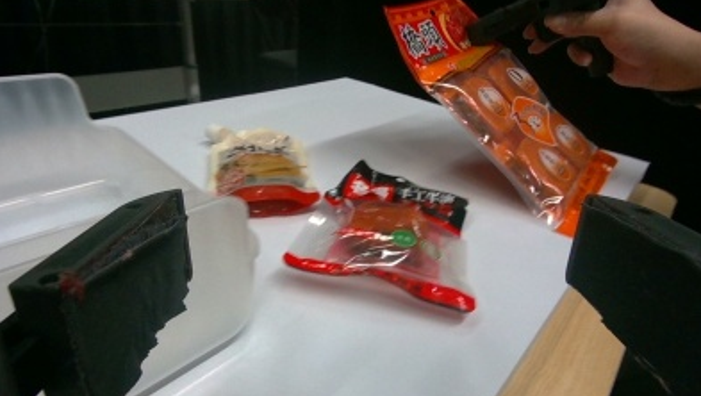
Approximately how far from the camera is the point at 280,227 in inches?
11.64

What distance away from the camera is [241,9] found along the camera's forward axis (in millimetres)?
2326

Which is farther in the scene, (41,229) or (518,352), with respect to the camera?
(41,229)

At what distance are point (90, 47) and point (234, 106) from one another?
1613 mm

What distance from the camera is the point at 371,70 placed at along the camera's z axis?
1556mm

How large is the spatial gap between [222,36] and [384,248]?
7.965ft

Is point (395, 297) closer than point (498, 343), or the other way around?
point (498, 343)

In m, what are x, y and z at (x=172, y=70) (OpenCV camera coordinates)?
(-0.823, -0.588, 1.756)

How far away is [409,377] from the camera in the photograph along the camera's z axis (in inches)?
7.57

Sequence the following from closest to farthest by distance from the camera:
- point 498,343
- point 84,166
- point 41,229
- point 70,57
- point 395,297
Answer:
point 498,343 < point 395,297 < point 41,229 < point 84,166 < point 70,57

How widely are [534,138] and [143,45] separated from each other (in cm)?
203.0

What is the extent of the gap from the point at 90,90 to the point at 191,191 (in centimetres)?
173.9

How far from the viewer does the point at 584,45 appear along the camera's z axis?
394 millimetres

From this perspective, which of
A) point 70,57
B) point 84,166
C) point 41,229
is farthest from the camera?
point 70,57

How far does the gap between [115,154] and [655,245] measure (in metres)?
0.34

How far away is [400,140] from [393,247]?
0.26 m

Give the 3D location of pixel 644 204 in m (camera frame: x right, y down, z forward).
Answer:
(0.316, 0.007, 0.419)

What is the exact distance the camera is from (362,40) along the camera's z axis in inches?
60.01

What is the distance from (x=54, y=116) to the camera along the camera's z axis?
0.28 meters

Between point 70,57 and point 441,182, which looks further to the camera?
point 70,57

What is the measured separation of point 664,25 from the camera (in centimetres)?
34.2

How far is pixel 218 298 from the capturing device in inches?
6.75

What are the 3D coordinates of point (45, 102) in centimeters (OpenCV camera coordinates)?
(-22.3, -7.0, 27.5)
